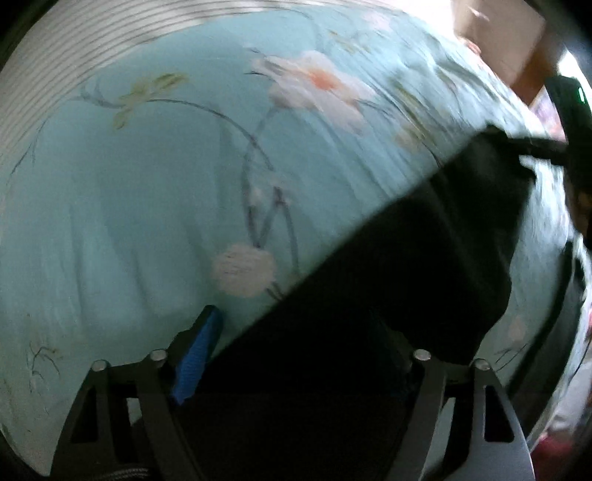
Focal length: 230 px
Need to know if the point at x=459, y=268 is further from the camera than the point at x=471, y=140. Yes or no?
No
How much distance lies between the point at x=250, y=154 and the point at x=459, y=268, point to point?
6.4 inches
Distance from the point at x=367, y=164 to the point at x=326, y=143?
1.3 inches
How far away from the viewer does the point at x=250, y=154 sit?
5.3 inches
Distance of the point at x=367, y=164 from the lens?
5.9 inches
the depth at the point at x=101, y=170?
4.4 inches
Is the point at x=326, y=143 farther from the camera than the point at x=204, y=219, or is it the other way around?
The point at x=326, y=143
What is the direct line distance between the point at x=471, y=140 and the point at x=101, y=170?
13.3 inches
